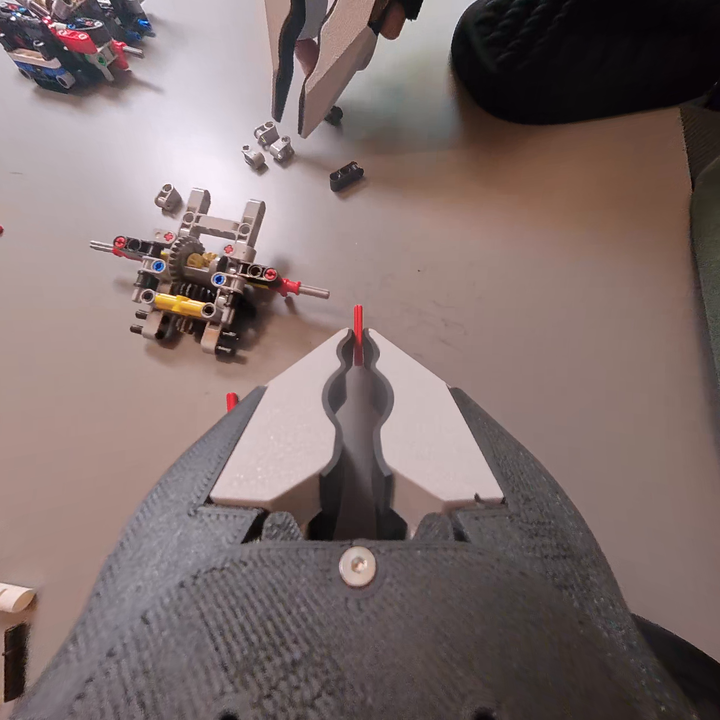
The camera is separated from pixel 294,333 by 17 centimeters.
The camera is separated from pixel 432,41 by 24 centimeters.
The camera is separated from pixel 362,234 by 19 centimeters.
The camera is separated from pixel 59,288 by 17 centimeters.
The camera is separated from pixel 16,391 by 16 centimeters.
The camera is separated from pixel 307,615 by 4 centimeters.
